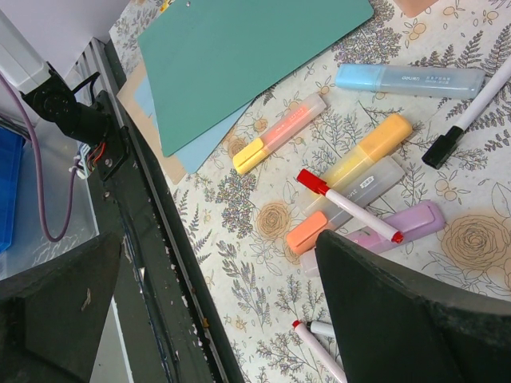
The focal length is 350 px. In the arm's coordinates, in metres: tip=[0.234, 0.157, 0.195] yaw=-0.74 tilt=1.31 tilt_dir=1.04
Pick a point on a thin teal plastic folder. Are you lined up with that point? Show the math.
Thin teal plastic folder: pixel (222, 47)
Where the gripper would land if lowered vertically: (365, 279)
Offset right in the picture ≈ -0.137 m
Offset up in the picture ≈ 0.319 m
Picture right, in the arm's axes = (cos(yaw), sin(yaw)) = (cos(-0.74), sin(-0.74)) = (0.738, -0.674)
Picture up, in the arm's axes = (-sin(yaw), cos(yaw)) = (0.674, 0.738)
Move = offset right × picture right + offset up × picture up = -0.137 × (0.738, -0.674) + 0.319 × (0.674, 0.738) = (0.114, 0.328) m
Target = tip + move = (0.234, 0.157) + (0.114, 0.328) = (0.348, 0.485) m
Distance to move = √(0.114² + 0.328²) = 0.347 m
Lined up (within 0.02 m)? 0.347 ≥ 0.02, so no
